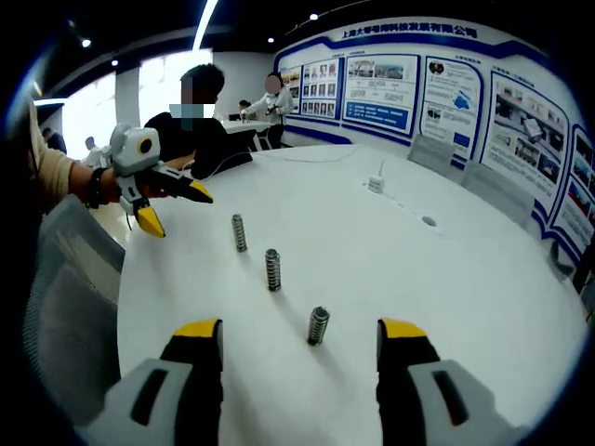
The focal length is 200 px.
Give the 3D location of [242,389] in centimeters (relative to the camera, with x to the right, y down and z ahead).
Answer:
(-5.2, 14.3, 12.5)

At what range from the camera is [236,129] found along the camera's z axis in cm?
177.9

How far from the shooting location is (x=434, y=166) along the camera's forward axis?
1.438 m

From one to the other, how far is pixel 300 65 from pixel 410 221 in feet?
12.628

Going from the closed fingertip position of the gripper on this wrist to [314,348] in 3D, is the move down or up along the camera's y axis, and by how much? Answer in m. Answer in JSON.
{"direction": "down", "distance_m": 0.055}

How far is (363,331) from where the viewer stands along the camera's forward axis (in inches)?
7.17

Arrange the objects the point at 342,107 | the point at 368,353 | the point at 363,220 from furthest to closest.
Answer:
the point at 342,107
the point at 363,220
the point at 368,353

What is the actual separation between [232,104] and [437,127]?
12.930 feet

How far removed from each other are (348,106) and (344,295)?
2841 millimetres

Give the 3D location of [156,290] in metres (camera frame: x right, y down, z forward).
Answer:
(-0.192, 0.081, 0.200)

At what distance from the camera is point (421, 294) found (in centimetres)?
21.9

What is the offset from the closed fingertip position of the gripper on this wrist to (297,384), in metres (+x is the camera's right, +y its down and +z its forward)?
(-0.007, 0.077, 0.010)

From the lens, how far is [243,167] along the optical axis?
0.598 meters

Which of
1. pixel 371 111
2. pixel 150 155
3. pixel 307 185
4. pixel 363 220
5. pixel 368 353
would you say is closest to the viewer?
pixel 368 353

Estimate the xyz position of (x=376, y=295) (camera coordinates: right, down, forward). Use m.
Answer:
(0.095, 0.082, 0.222)

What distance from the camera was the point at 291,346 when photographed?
0.551ft

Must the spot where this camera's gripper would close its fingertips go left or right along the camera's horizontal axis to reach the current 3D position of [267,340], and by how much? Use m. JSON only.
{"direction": "left", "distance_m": 0.037}

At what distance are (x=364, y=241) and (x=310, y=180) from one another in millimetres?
264

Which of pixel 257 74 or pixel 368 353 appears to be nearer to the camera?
pixel 368 353

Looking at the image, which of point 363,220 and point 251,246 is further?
point 363,220

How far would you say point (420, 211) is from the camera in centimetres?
41.6

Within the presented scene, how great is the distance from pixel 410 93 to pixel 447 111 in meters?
0.482

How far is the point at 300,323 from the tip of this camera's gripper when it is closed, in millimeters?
75

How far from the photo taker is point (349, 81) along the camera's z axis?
2093 mm

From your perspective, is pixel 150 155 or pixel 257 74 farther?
pixel 257 74

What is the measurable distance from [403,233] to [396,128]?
7.036ft

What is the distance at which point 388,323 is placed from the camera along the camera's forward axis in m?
0.086
